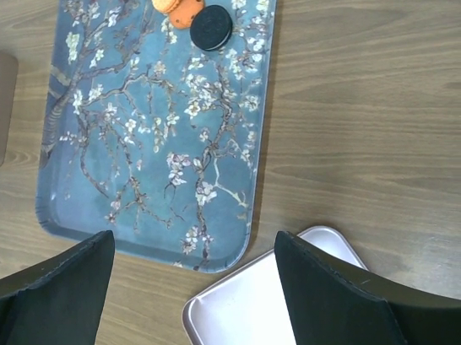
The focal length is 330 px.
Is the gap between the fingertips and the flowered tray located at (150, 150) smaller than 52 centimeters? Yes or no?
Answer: Yes.
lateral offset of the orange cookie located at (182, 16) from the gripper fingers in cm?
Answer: Best guess: 1.2 centimeters to the left.
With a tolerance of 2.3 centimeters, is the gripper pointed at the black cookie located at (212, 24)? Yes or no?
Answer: No.
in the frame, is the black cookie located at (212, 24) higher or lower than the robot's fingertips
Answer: In the frame, the black cookie located at (212, 24) appears higher than the robot's fingertips.
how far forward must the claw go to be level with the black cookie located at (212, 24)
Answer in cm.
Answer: 27.3 centimeters ahead.
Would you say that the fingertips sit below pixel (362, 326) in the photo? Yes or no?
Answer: No.
